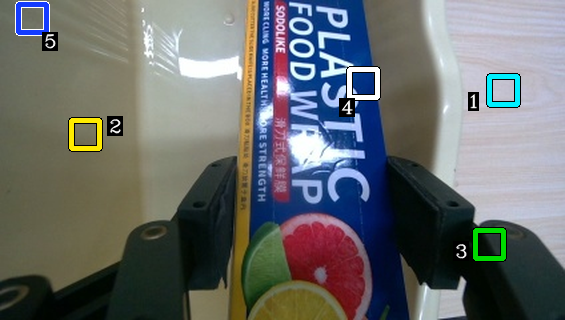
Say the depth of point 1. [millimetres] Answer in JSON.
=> {"result_mm": 275}
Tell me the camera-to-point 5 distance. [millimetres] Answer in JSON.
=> {"result_mm": 113}
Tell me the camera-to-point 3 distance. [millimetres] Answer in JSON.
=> {"result_mm": 62}
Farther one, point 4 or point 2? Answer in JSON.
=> {"result": "point 2"}
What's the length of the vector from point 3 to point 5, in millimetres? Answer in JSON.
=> {"result_mm": 169}
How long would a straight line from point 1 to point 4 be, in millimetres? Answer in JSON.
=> {"result_mm": 248}
